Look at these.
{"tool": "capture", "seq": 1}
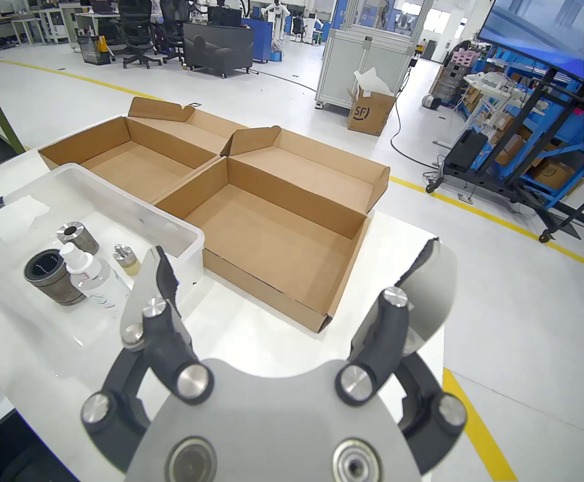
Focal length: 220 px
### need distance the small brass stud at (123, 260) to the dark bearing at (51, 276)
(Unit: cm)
Approx. 8.1 centimeters.

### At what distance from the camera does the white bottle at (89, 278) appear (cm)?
Approx. 22.8 centimeters.

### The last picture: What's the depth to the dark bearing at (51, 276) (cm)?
Approx. 25.4 centimeters.

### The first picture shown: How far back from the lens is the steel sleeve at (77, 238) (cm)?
Approx. 31.8 centimeters.

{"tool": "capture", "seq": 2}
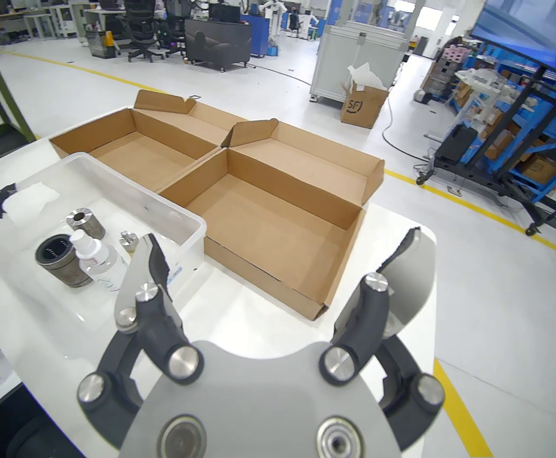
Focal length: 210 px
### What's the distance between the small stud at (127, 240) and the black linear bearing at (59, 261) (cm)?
Approx. 8.4 centimeters.

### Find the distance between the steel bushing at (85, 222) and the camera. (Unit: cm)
Approx. 32.1 centimeters.

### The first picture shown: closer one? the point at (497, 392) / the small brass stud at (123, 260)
The small brass stud at (123, 260).

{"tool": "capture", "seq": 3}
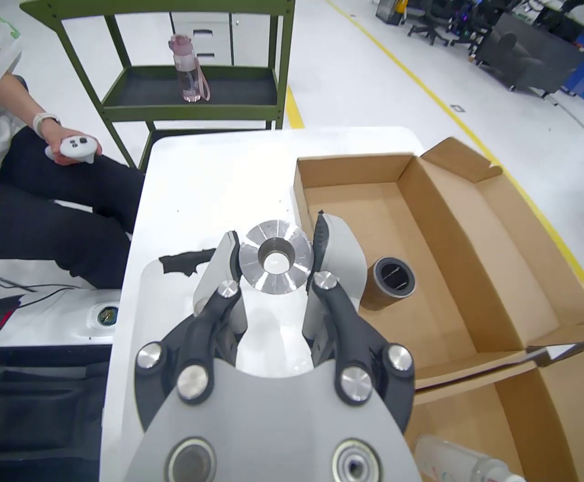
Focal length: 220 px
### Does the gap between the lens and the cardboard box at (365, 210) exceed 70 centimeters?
No.

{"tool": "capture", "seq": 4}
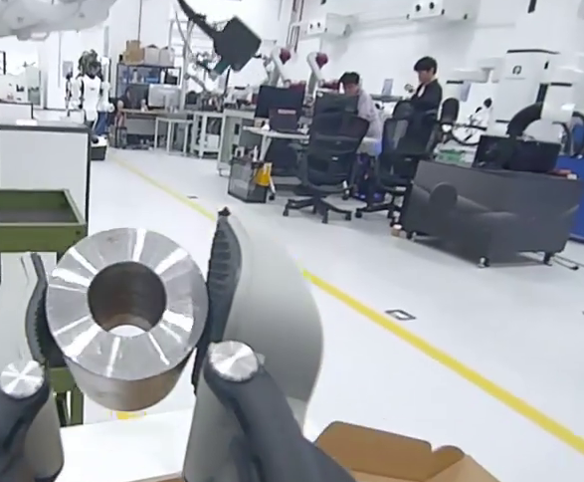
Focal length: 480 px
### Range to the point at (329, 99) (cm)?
Approx. 417.8 centimeters.

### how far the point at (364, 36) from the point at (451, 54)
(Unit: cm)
Approx. 105.2 centimeters.

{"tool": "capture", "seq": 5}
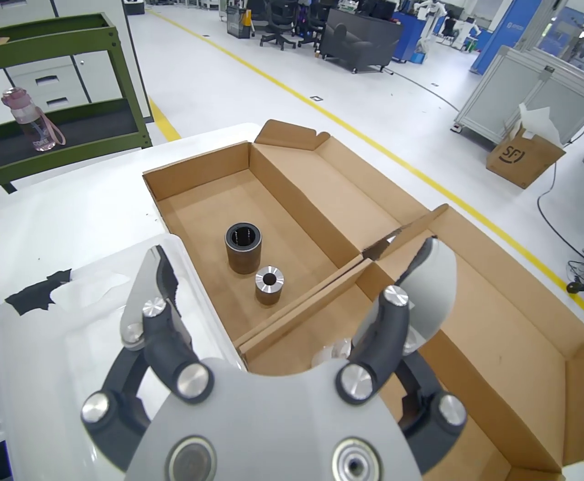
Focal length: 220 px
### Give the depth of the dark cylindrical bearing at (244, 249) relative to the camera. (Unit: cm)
Approx. 28.8 centimeters.

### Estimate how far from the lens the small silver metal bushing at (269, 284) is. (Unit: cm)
Approx. 30.3 centimeters.

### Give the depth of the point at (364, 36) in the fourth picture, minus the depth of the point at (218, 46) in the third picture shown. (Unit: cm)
505.8 centimeters.

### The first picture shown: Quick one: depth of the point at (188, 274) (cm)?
Approx. 29.2 centimeters.

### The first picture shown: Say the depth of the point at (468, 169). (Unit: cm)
Approx. 167.9 centimeters.

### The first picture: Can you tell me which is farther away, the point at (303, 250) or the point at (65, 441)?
The point at (303, 250).

